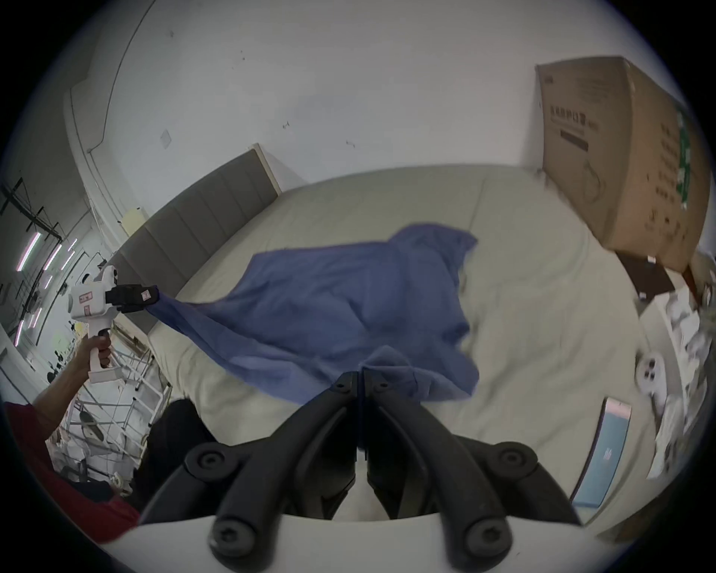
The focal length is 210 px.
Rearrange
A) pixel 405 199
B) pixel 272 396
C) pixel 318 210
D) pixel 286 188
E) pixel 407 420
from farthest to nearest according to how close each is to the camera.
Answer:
pixel 286 188 > pixel 318 210 > pixel 405 199 > pixel 272 396 > pixel 407 420

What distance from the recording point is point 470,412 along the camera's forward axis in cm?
20.4

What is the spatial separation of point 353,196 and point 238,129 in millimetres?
1025

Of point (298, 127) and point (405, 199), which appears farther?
point (298, 127)

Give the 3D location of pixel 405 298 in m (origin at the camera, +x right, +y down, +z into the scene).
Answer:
(0.075, 0.019, 0.329)

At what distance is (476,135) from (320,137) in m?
0.764

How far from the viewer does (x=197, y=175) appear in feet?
4.478

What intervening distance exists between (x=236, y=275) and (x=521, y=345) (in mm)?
734

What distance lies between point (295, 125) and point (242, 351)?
3.735ft

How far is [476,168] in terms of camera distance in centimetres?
68.4

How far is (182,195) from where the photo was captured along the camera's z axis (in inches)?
27.65

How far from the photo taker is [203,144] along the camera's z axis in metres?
1.102

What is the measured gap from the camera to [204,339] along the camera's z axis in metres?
0.361

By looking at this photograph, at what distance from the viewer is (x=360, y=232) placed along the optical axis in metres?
0.546

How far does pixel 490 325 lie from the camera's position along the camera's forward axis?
0.884 ft

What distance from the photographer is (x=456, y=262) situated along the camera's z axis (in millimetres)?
369

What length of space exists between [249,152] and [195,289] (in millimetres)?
867

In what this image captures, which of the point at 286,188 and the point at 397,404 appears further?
the point at 286,188

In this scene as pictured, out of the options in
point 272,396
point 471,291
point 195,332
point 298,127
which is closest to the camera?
point 272,396

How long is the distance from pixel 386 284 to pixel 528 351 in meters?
0.252

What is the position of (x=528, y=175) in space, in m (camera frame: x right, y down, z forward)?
(0.650, -0.422, 0.558)

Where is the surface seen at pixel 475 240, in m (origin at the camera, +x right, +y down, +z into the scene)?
(0.247, -0.097, 0.395)

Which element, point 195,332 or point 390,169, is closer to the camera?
point 195,332
